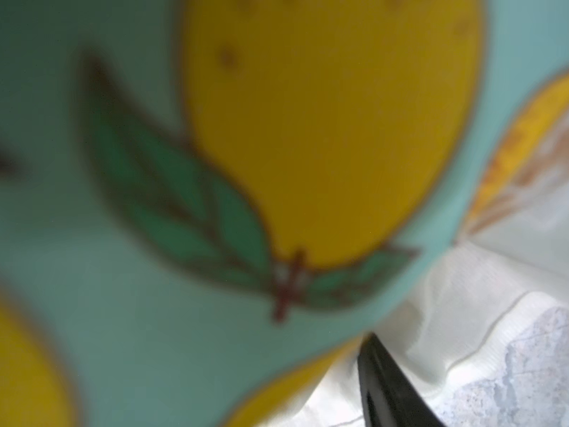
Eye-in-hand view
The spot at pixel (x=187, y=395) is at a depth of 7.1 cm.
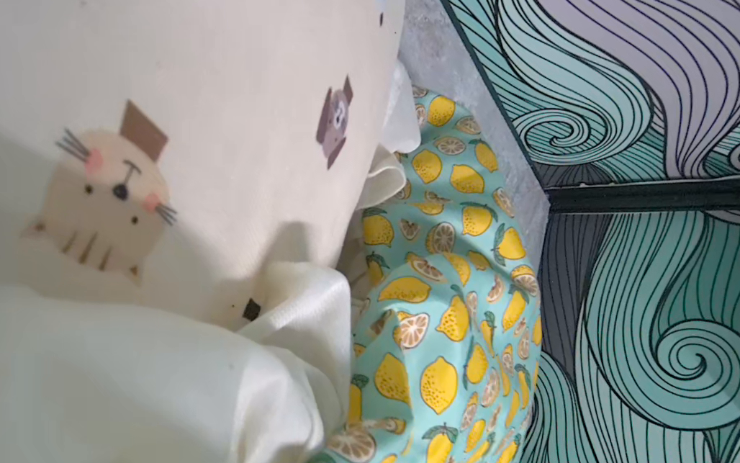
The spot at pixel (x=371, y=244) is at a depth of 29.0 cm.
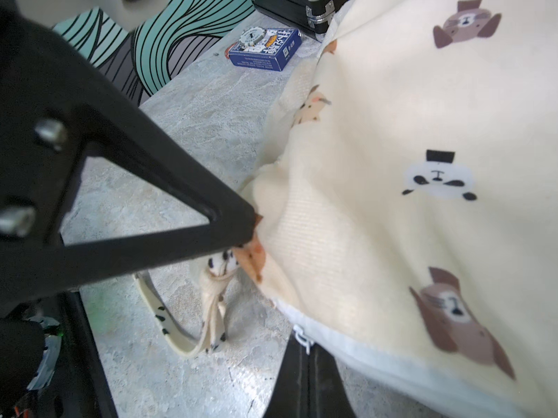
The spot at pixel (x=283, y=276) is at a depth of 8.4 cm.
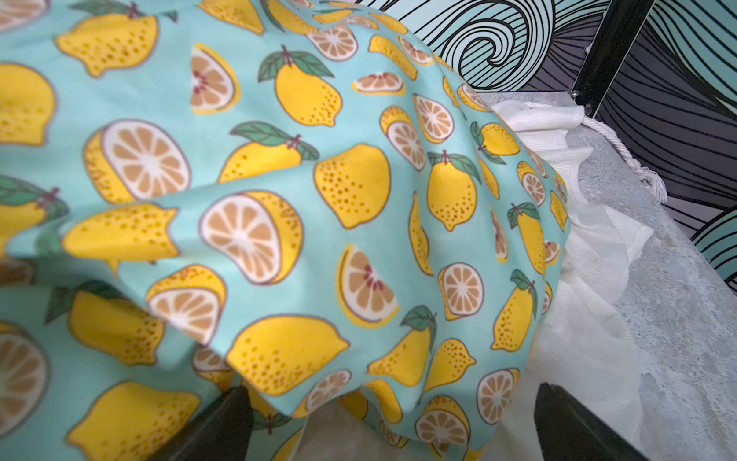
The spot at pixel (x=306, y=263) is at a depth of 7.3 cm.
